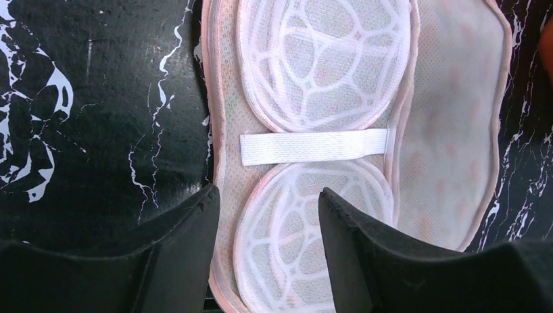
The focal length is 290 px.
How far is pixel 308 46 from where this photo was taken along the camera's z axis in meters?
0.22

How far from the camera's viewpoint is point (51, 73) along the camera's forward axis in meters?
0.16

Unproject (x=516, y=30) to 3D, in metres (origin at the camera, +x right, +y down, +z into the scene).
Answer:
(0.281, -0.147, 0.342)

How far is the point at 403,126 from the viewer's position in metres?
0.27

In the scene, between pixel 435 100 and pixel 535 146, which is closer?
pixel 435 100

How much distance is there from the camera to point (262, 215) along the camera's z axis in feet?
0.74

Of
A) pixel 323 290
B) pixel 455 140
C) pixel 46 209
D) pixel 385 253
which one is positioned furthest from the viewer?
pixel 455 140

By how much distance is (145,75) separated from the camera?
18.1cm

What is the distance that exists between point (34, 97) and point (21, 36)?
0.104 feet

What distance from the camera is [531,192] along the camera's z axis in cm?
42.8

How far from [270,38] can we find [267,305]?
7.83 inches

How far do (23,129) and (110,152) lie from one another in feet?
0.15

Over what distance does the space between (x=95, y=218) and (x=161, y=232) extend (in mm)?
128

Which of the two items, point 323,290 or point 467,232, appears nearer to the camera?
point 323,290

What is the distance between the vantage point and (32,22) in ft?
0.50

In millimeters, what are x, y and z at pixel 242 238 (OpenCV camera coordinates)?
(-25, 61, 216)

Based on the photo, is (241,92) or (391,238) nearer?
(391,238)

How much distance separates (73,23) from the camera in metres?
0.16

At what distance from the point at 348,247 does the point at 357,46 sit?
0.19m

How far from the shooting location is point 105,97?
0.17 metres

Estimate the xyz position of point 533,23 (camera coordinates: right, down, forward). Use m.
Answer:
(0.310, -0.160, 0.354)

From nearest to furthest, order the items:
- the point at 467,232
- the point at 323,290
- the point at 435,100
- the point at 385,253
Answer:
1. the point at 385,253
2. the point at 323,290
3. the point at 435,100
4. the point at 467,232

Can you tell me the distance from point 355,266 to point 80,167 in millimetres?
170
